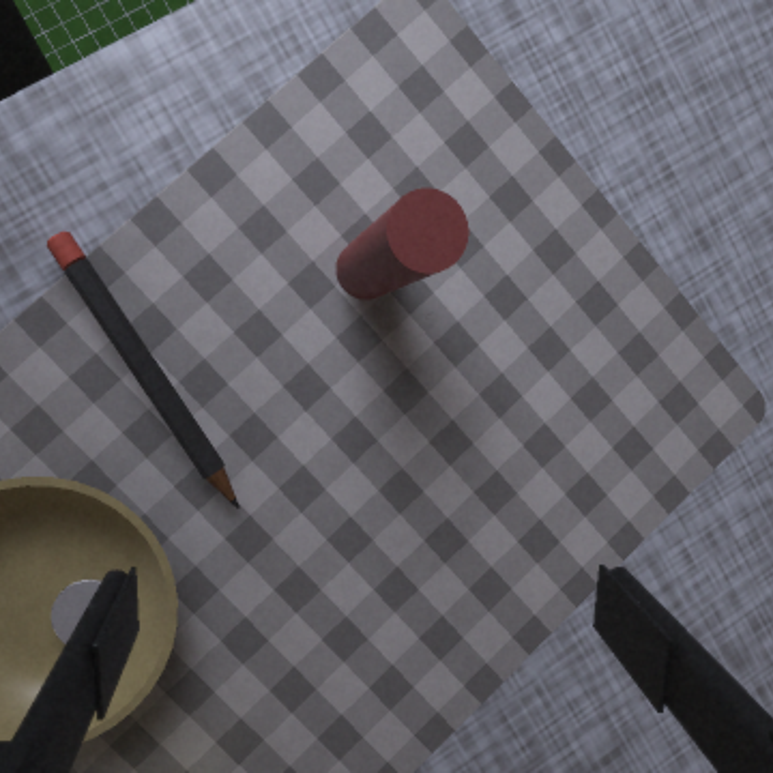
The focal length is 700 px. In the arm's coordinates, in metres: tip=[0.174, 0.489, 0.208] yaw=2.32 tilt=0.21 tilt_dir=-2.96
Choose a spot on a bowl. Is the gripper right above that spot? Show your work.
Bowl: pixel (5, 595)
Spot straight below the gripper: (300, 491)
Offset right in the image ≈ -0.104 m
Offset up in the image ≈ -0.033 m
Image right, in the arm's axes = (cos(yaw), sin(yaw)) = (cos(2.32), sin(2.32)) = (-0.681, 0.732)
Image up, in the arm's axes = (-sin(yaw), cos(yaw)) = (-0.732, -0.681)
Move = offset right * image right + offset up * image up = -0.104 * (-0.681, 0.732) + (-0.033) * (-0.732, -0.681) = (0.095, -0.054) m
New position = tip + move = (0.174, 0.489) + (0.095, -0.054) = (0.269, 0.435) m
Length of the move = sqrt(0.095^2 + (-0.054)^2) = 0.109 m
Lined up (within 0.02 m)? 0.109 >= 0.02, so no
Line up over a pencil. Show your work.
Pencil: pixel (140, 361)
Spot straight below the gripper: (300, 491)
Offset right in the image ≈ -0.057 m
Offset up in the image ≈ 0.049 m
Image right, in the arm's axes = (cos(yaw), sin(yaw)) = (cos(2.32), sin(2.32)) = (-0.681, 0.732)
Image up, in the arm's axes = (-sin(yaw), cos(yaw)) = (-0.732, -0.681)
Move = offset right * image right + offset up * image up = -0.057 * (-0.681, 0.732) + 0.049 * (-0.732, -0.681) = (0.003, -0.075) m
New position = tip + move = (0.174, 0.489) + (0.003, -0.075) = (0.177, 0.414) m
Length of the move = sqrt(0.003^2 + (-0.075)^2) = 0.075 m
Already lined up (within 0.02 m)? 0.075 >= 0.02, so no
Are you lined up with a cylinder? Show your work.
Cylinder: pixel (404, 245)
Spot straight below the gripper: (300, 491)
Offset right in the image ≈ 0.018 m
Offset up in the image ≈ 0.079 m
Image right, in the arm's axes = (cos(yaw), sin(yaw)) = (cos(2.32), sin(2.32)) = (-0.681, 0.732)
Image up, in the arm's axes = (-sin(yaw), cos(yaw)) = (-0.732, -0.681)
Move = offset right * image right + offset up * image up = 0.018 * (-0.681, 0.732) + 0.079 * (-0.732, -0.681) = (-0.070, -0.041) m
New position = tip + move = (0.174, 0.489) + (-0.070, -0.041) = (0.104, 0.448) m
Length of the move = sqrt((-0.070)^2 + (-0.041)^2) = 0.081 m
Lined up (within 0.02 m)? 0.081 >= 0.02, so no
